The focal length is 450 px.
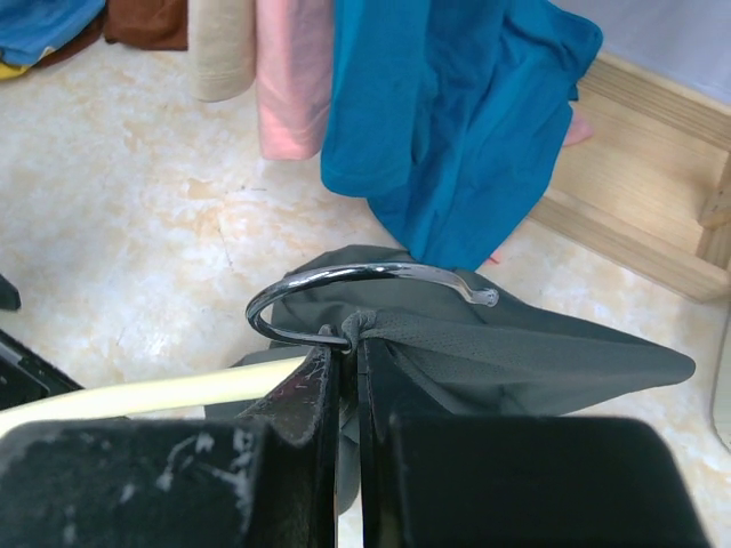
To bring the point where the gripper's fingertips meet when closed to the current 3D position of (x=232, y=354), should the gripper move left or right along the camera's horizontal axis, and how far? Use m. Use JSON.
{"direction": "left", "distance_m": 0.134}

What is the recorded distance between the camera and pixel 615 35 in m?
0.618

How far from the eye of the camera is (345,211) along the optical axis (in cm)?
52.6

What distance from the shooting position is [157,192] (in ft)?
1.732

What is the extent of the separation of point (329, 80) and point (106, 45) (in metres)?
0.491

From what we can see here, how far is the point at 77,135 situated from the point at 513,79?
532mm

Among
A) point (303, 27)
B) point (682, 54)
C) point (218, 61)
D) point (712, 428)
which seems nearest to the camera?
point (303, 27)

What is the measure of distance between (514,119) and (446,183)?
0.126m

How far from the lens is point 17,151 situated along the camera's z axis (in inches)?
21.30

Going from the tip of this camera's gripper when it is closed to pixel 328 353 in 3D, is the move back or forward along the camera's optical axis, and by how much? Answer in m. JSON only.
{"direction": "back", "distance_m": 0.031}

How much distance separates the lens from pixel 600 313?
492 millimetres

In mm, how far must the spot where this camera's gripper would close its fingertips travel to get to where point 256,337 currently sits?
342

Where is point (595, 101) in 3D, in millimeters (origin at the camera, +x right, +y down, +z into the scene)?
(307, -235, 590)

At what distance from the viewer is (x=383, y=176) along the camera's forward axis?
0.315 metres

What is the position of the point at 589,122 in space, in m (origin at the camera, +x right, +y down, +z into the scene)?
(0.292, -0.202, 0.578)

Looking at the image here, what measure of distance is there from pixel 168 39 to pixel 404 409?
26.90 inches

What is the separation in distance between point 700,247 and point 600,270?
12.7 centimetres

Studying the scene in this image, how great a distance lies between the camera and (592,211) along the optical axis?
18.80 inches

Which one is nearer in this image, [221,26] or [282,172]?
[221,26]

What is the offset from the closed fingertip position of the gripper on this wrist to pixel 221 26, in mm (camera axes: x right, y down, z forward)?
(-85, -175, 124)

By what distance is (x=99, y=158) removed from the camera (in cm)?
54.2

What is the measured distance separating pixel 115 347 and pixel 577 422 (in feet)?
1.681

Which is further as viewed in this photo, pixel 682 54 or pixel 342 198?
pixel 682 54

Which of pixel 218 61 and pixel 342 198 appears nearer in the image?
pixel 218 61

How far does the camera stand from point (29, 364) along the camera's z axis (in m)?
0.452

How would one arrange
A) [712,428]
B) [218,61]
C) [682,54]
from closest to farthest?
[218,61]
[712,428]
[682,54]

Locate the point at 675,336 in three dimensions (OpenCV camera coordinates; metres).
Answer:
(0.341, 0.064, 0.486)
